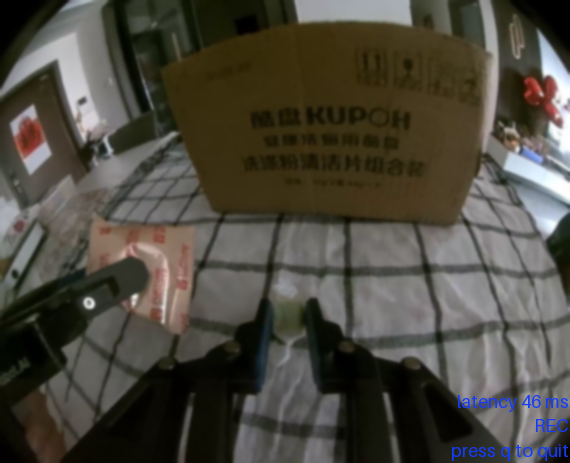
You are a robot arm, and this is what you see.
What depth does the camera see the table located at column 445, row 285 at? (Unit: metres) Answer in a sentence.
The camera is separated from the table located at column 445, row 285 by 0.123 m.

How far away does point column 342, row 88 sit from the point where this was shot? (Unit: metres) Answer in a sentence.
The distance from the camera to point column 342, row 88 is 0.100 m.

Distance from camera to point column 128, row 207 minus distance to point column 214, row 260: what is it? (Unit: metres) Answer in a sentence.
Along the optical axis, point column 128, row 207 is offset behind point column 214, row 260 by 0.107 m.

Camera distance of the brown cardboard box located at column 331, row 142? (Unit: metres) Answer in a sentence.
The z-distance from the camera to the brown cardboard box located at column 331, row 142 is 0.130 m.

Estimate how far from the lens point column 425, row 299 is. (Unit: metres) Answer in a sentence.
Relative to the camera, point column 425, row 299 sits at a depth of 0.120 m.

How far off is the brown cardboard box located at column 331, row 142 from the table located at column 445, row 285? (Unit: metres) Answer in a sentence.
The actual distance between the table located at column 445, row 285 and the brown cardboard box located at column 331, row 142 is close to 0.125 m.

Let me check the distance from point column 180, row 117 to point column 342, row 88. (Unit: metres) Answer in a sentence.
In the real scene, point column 180, row 117 and point column 342, row 88 are separated by 0.120 m, point to point.

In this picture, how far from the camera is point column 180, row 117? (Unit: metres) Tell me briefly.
Point column 180, row 117 is at a depth of 0.134 m.

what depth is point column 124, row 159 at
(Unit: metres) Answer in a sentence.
Looking through the camera, point column 124, row 159 is about 0.577 m away.

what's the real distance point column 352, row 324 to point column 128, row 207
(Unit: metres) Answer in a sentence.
A straight line from point column 352, row 324 to point column 128, row 207 would be 0.351 m long.

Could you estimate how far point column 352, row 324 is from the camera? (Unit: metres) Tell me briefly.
Point column 352, row 324 is at a depth of 0.121 m.

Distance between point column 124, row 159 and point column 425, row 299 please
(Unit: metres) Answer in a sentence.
Point column 425, row 299 lies at a distance from point column 124, row 159 of about 0.883 m.

